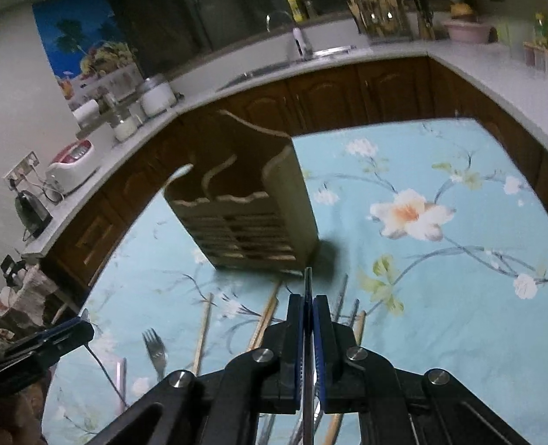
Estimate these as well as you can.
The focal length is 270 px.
Tell me the depth offset from the point at (296, 282) to the point at (388, 19). Answer in centimetres. Round it. Number only.
Answer: 80
Tell me the depth offset from the point at (256, 244) to the point at (480, 133). Answer in centimetres. Round it. Number only.
Answer: 9
Tell me the depth offset from the point at (523, 146) to the point at (116, 77). Answer in centimetres. Round it. Number only.
Answer: 135
From the camera, how far is the point at (184, 41), in centimetres? Round it. Number only.
Answer: 177
Any idea how far the point at (480, 133) is from the point at (184, 41), in centimetres? Round it. Number only.
Answer: 225
